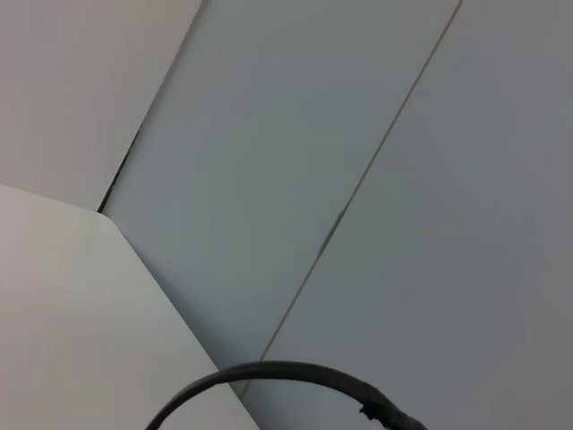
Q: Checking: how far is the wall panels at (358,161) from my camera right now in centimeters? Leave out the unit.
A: 51.2
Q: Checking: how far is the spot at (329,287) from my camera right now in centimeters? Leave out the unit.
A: 50.0
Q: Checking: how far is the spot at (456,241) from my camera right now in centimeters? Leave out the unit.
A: 42.0
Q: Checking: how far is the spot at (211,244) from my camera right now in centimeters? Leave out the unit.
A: 63.4
